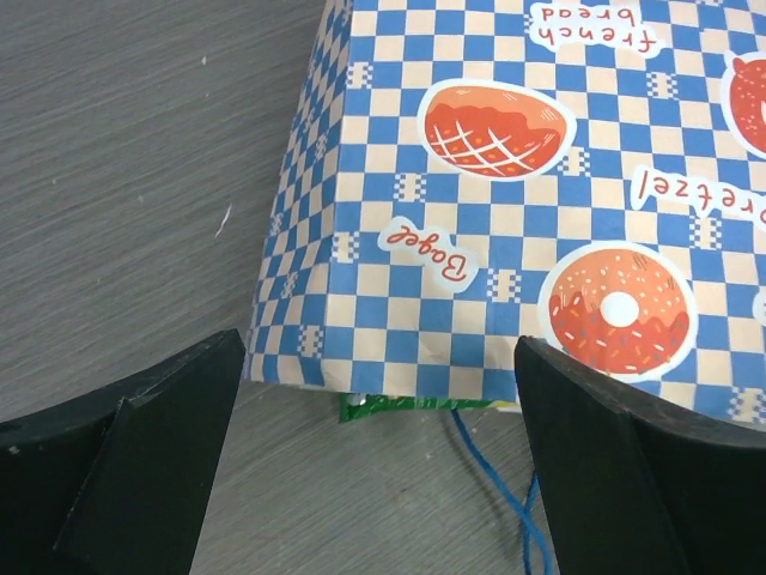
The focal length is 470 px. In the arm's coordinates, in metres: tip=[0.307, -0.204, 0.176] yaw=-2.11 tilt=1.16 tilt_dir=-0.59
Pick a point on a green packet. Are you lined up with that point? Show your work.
Green packet: at (357, 406)
Where the gripper would land, going straight down: (373, 346)
Error right in the picture ≈ 0.005 m (measured in the arm's xy plane; from this camera angle, the point appears left of the landing spot)
Error up in the picture ≈ -0.017 m
Picture right, in the arm's axes = (cos(yaw), sin(yaw)) = (cos(-2.11), sin(-2.11)) = (-0.513, -0.858)
Picture up, in the arm's axes = (-sin(yaw), cos(yaw)) = (0.858, -0.513)
Move = error right × picture right + error up × picture up = 0.005 × (-0.513, -0.858) + (-0.017) × (0.858, -0.513) = (-0.017, 0.004) m
Goal = tip + move = (0.307, -0.204) + (-0.017, 0.004) = (0.290, -0.200) m
Length of the move = √((-0.017)² + 0.004²) = 0.017 m
Lined up (within 0.02 m)? 0.017 < 0.02, so yes
